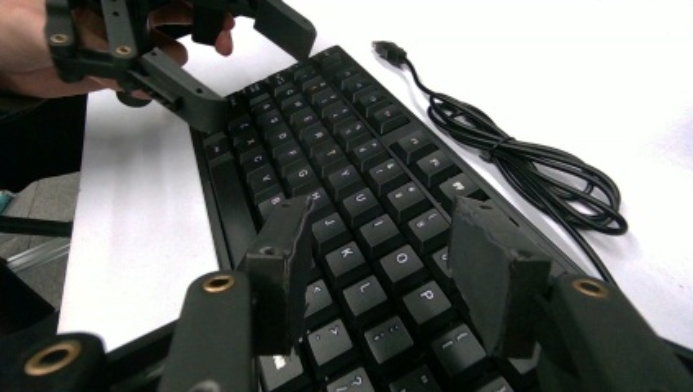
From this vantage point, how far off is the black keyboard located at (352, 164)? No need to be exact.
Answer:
around 0.19 metres
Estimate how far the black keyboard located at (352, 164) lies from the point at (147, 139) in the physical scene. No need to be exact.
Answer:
around 0.18 metres
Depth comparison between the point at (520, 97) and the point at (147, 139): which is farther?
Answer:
the point at (147, 139)
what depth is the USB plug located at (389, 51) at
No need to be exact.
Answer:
around 0.27 metres
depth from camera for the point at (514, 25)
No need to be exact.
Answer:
around 0.28 metres
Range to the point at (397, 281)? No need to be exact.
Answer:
around 0.14 metres
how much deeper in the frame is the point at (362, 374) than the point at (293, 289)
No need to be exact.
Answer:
around 0.05 metres
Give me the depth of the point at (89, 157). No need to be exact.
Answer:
around 0.28 metres
